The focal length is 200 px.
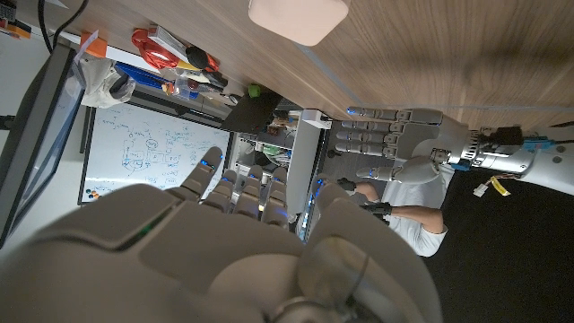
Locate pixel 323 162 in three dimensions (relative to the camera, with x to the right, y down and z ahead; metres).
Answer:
(0.315, -0.026, 1.559)

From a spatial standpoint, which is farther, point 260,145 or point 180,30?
point 260,145

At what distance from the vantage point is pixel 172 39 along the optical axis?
494mm

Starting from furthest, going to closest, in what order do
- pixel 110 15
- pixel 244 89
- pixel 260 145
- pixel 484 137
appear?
pixel 260 145 → pixel 244 89 → pixel 110 15 → pixel 484 137

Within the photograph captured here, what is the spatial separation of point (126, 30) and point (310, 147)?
1.175m

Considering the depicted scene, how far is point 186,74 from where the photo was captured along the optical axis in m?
0.706

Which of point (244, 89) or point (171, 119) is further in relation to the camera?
point (171, 119)

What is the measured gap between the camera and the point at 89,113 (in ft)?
3.924

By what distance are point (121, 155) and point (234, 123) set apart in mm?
1032

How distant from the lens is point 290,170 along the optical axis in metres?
1.443

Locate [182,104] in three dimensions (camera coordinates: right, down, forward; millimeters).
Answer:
(-742, -421, 1464)

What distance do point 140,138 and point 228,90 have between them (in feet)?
2.954

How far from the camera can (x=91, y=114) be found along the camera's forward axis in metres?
1.199

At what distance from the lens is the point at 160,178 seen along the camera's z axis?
1.466 metres

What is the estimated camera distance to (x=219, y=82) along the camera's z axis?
690 mm

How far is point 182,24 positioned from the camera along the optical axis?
0.371 meters

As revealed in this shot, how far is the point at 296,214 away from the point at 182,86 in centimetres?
116.7
